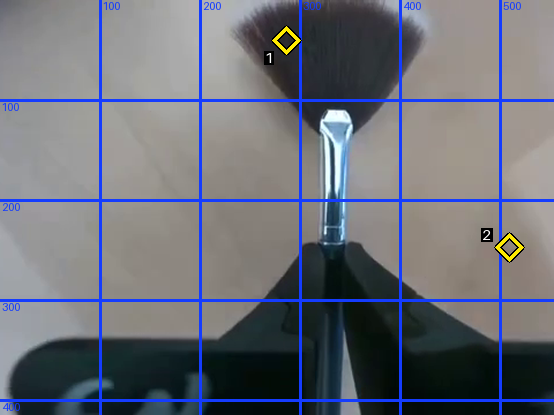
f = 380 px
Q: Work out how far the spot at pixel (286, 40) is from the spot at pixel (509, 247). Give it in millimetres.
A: 99
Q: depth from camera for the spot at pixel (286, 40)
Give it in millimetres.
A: 107
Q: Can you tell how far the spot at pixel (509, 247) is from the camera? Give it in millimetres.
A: 122
